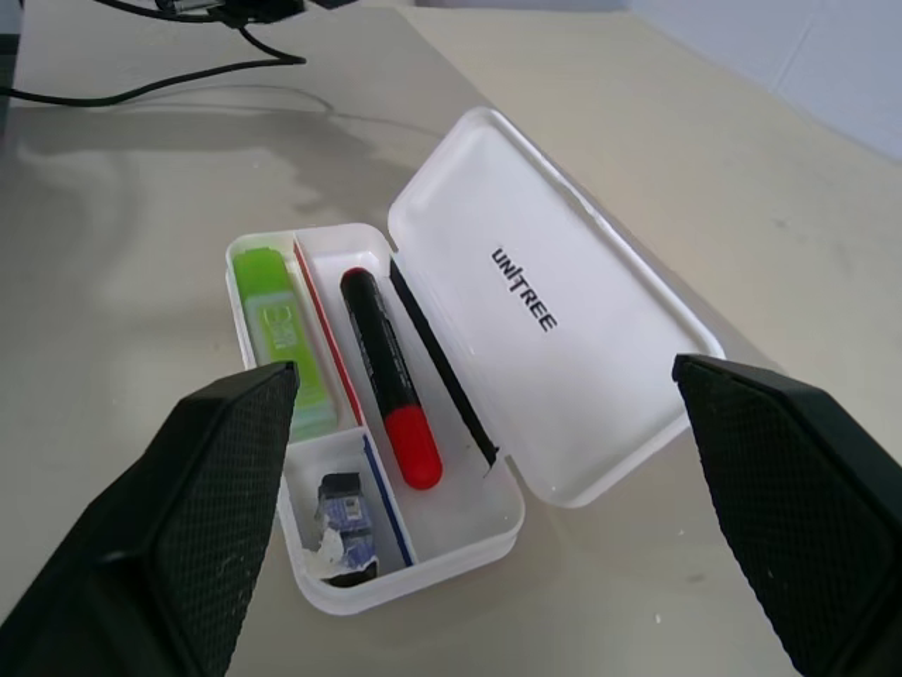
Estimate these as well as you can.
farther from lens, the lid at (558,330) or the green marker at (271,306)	green marker
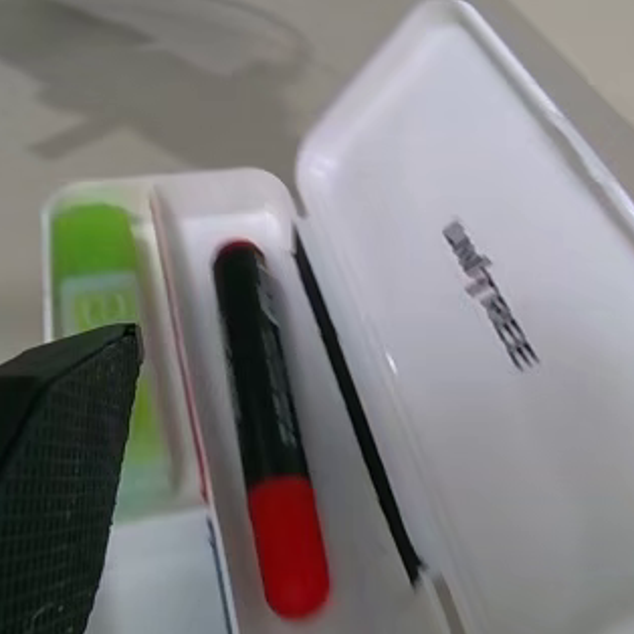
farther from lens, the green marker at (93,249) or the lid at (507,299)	green marker
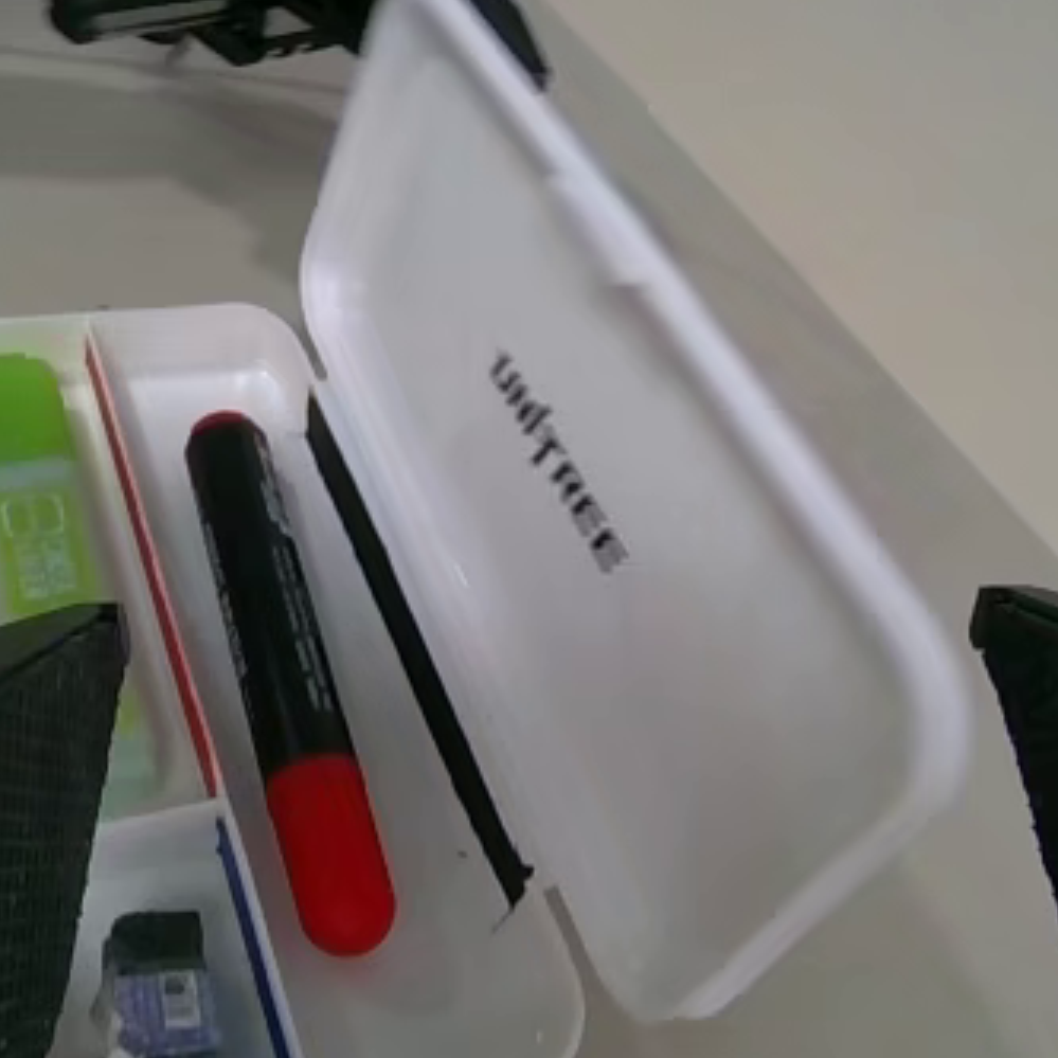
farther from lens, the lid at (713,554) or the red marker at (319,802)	red marker
